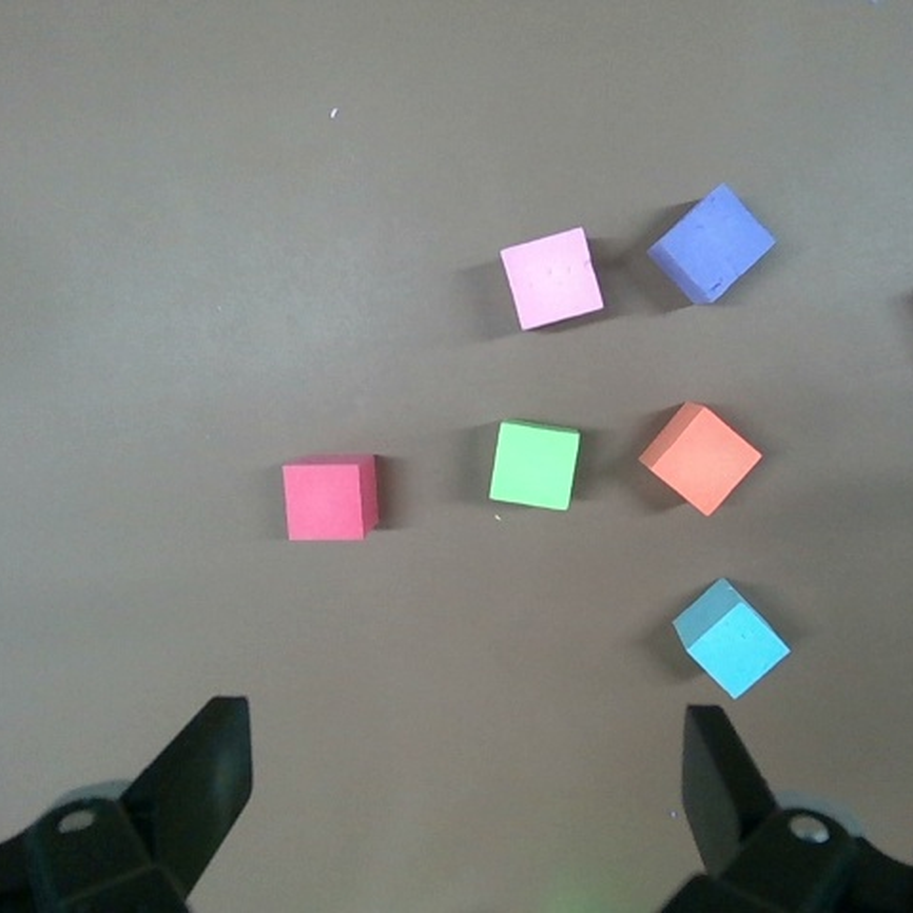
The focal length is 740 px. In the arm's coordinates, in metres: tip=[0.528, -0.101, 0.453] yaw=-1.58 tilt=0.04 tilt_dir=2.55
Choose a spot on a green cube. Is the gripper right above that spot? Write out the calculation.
Green cube: at (537, 455)
Spot straight below the gripper: (515, 481)
Gap right in the image ≈ 0.016 m
Gap up in the image ≈ 0.019 m
Image right, in the arm's axes = (cos(yaw), sin(yaw)) = (cos(-1.58), sin(-1.58)) = (-0.009, -1.000)
Image up, in the arm's axes = (-sin(yaw), cos(yaw)) = (1.000, -0.009)
Move = gap right · image right + gap up · image up = 0.016 · (-0.009, -1.000) + 0.019 · (1.000, -0.009) = (0.019, -0.016) m
Target = tip + move = (0.528, -0.101) + (0.019, -0.016) = (0.547, -0.117) m
Length of the move = √(0.019² + (-0.016)²) = 0.025 m
Lined up (within 0.02 m)? 0.025 ≥ 0.02, so no
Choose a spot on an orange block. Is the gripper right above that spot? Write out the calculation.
Orange block: at (702, 457)
Spot straight below the gripper: (515, 481)
Gap right in the image ≈ 0.141 m
Gap up in the image ≈ 0.016 m
Image right, in the arm's axes = (cos(yaw), sin(yaw)) = (cos(-1.58), sin(-1.58)) = (-0.009, -1.000)
Image up, in the arm's axes = (-sin(yaw), cos(yaw)) = (1.000, -0.009)
Move = gap right · image right + gap up · image up = 0.141 · (-0.009, -1.000) + 0.016 · (1.000, -0.009) = (0.015, -0.141) m
Target = tip + move = (0.528, -0.101) + (0.015, -0.141) = (0.543, -0.242) m
Length of the move = √(0.015² + (-0.141)²) = 0.142 m
Lined up (within 0.02 m)? 0.142 ≥ 0.02, so no
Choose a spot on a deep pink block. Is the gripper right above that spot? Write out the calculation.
Deep pink block: at (330, 489)
Spot straight below the gripper: (515, 481)
Gap right in the image ≈ -0.143 m
Gap up in the image ≈ -0.004 m
Image right, in the arm's axes = (cos(yaw), sin(yaw)) = (cos(-1.58), sin(-1.58)) = (-0.009, -1.000)
Image up, in the arm's axes = (-sin(yaw), cos(yaw)) = (1.000, -0.009)
Move = gap right · image right + gap up · image up = -0.143 · (-0.009, -1.000) + (-0.004) · (1.000, -0.009) = (-0.003, 0.143) m
Target = tip + move = (0.528, -0.101) + (-0.003, 0.143) = (0.525, 0.042) m
Length of the move = √((-0.003)² + 0.143²) = 0.143 m
Lined up (within 0.02 m)? 0.143 ≥ 0.02, so no
